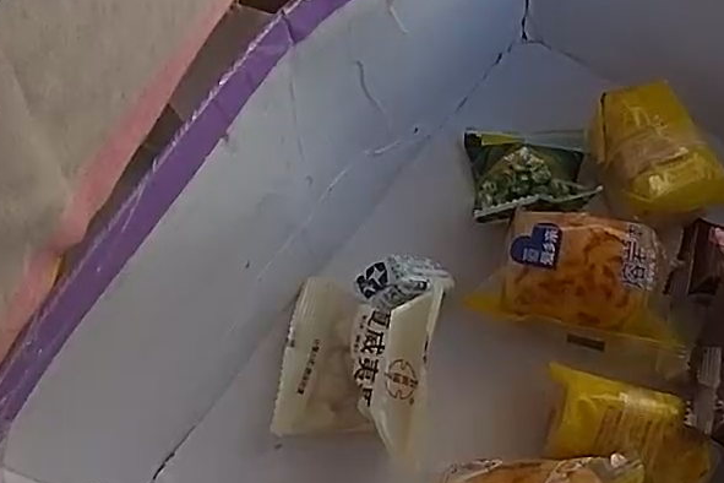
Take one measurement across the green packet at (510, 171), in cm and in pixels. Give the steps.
Actual size ≈ 4.8 cm
Endpoints: (471, 177), (582, 162)
Size in pixels = sqrt((582 - 471)^2 + (177 - 162)^2) = 112 px
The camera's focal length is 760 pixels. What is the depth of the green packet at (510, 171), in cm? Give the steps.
Depth = focal length * actual size / size in pixels = 760 * 4.8 / 112 = 32.6 cm
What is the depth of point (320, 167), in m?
0.261
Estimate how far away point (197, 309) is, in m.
0.229
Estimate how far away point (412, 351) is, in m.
0.255
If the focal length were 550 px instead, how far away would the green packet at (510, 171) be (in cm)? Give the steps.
Depth = focal length * actual size / size in pixels = 550 * 4.8 / 112 = 23.6 cm
